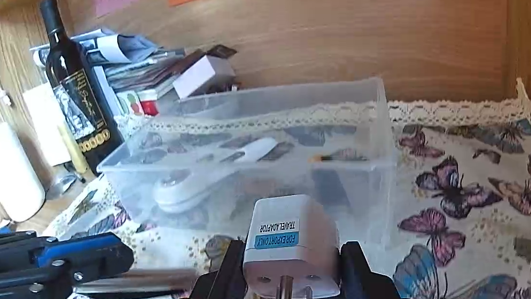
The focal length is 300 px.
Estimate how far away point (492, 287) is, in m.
0.14
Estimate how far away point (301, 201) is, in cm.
11.1
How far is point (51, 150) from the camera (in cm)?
41.5
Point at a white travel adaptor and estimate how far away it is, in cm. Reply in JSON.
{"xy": [290, 257], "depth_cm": 9.2}
